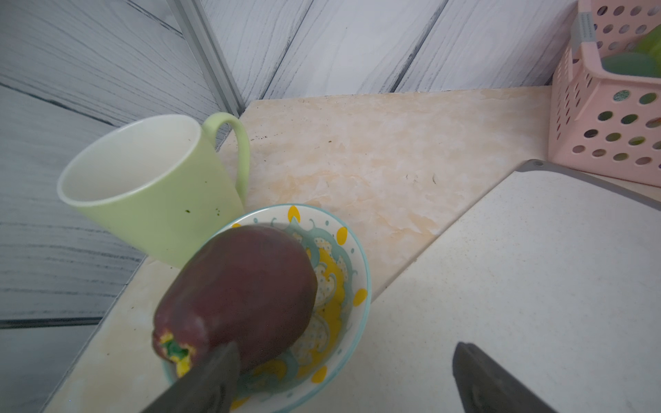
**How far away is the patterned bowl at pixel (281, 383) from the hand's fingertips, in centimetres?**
5.0 cm.

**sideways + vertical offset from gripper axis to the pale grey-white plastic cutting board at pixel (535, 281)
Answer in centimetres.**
Right 14.1 cm, then down 2.6 cm.

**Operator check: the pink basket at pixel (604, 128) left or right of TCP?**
Right.

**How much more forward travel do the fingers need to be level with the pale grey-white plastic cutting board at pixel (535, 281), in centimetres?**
6.2 cm.

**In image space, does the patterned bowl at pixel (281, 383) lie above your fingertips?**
No.

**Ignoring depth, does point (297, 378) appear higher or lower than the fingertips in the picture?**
Lower.

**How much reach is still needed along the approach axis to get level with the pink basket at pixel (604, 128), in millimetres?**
139 mm.

